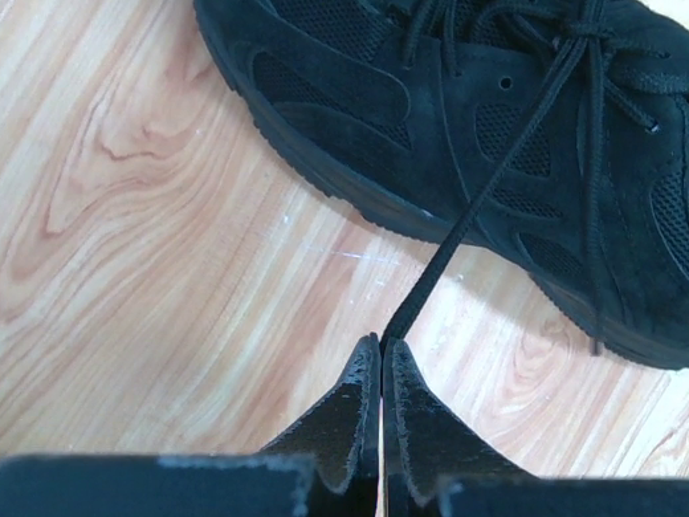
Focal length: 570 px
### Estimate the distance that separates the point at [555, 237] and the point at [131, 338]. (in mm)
172

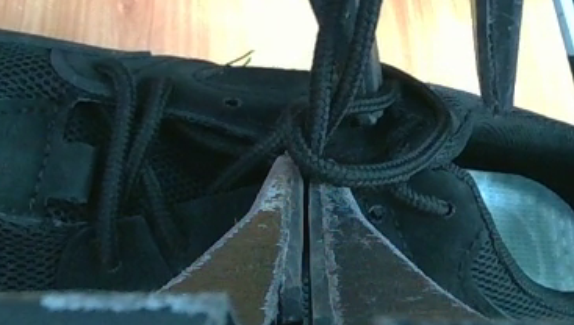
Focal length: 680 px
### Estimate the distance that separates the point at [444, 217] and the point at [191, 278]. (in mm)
88

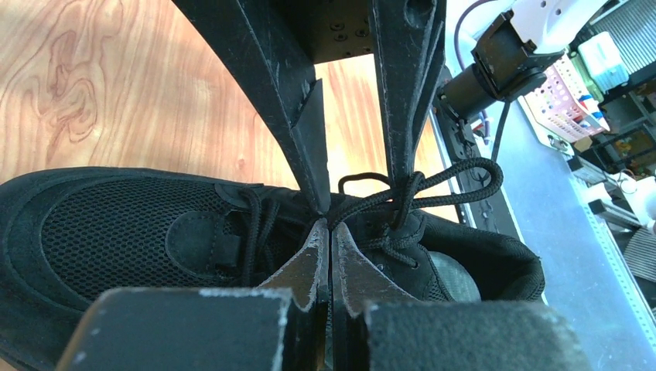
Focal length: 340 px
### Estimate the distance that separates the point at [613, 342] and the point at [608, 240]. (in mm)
297

